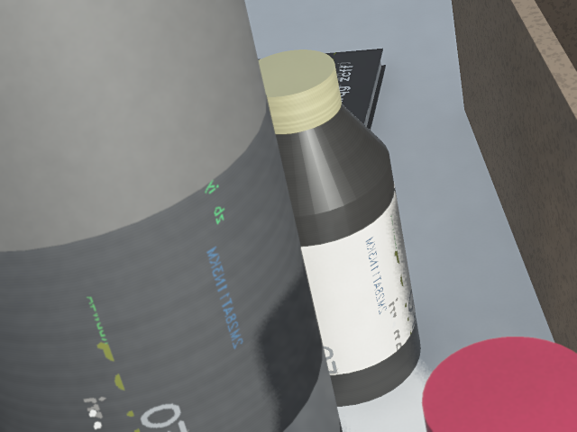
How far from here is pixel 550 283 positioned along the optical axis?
1.282 feet

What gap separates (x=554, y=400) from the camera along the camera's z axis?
193 mm

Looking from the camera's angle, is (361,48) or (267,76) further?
(361,48)

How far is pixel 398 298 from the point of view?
38.9 cm

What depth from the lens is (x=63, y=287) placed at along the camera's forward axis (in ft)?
0.77

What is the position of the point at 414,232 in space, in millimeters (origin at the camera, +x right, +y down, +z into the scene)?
(52, 7, 476)

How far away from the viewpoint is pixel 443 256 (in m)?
0.46

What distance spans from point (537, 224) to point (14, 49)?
23.3cm

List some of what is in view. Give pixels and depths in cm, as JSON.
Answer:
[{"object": "bottle", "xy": [344, 228], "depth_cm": 36.0}]

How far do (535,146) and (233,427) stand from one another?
15.4 centimetres

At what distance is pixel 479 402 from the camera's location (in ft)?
0.64

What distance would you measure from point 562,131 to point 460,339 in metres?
0.12

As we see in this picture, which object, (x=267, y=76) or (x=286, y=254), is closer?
(x=286, y=254)

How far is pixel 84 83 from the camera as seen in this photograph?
213 millimetres

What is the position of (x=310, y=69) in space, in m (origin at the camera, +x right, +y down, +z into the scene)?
(0.007, -0.045, 0.356)

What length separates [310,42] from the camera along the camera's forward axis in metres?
0.64

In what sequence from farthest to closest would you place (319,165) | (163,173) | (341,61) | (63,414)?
(341,61)
(319,165)
(63,414)
(163,173)

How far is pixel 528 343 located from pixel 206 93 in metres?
0.08
